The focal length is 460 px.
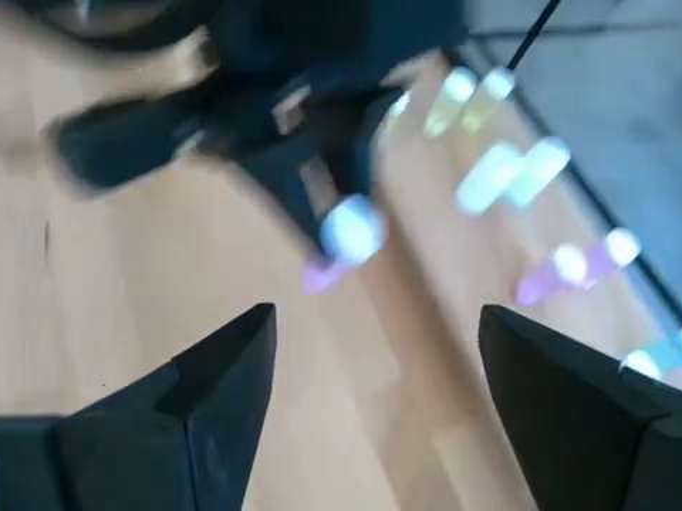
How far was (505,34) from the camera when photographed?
7.635 feet

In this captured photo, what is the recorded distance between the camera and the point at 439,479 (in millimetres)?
349

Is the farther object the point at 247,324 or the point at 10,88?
the point at 10,88

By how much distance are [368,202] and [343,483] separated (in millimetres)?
220

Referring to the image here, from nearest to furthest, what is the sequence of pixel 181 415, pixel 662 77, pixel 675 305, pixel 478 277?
pixel 181 415 < pixel 478 277 < pixel 675 305 < pixel 662 77

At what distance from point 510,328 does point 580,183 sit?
2033mm

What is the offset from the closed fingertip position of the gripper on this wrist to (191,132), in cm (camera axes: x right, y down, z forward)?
(-5.5, -5.6, 3.3)

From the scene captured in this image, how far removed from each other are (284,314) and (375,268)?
0.317 ft

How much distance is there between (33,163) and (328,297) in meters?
0.28

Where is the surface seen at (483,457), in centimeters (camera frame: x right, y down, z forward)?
(11.2, 16.0, 36.6)

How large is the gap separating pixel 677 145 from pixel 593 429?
8.792 ft

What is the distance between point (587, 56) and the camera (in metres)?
2.40

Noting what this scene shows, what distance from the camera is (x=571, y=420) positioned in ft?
0.24

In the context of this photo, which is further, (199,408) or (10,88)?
(10,88)

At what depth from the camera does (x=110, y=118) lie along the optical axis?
0.430 feet

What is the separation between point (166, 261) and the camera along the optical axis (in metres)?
0.38

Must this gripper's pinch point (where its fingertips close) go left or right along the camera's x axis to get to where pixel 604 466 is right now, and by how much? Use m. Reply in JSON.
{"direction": "right", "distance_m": 0.029}

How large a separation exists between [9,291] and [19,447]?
374 mm

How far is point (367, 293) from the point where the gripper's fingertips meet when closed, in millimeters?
302

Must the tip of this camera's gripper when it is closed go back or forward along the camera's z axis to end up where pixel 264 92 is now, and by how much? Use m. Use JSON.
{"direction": "forward", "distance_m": 0.050}

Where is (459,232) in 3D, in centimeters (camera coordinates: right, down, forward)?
(10.5, -2.1, 41.3)

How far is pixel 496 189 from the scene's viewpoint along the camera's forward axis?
394 millimetres

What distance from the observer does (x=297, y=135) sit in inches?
6.76

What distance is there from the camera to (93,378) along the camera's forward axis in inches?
12.67

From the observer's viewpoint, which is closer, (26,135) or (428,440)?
(428,440)

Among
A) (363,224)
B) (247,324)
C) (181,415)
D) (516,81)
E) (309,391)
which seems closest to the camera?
(181,415)

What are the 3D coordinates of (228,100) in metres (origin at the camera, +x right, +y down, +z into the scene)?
(-0.038, -0.053, 0.155)
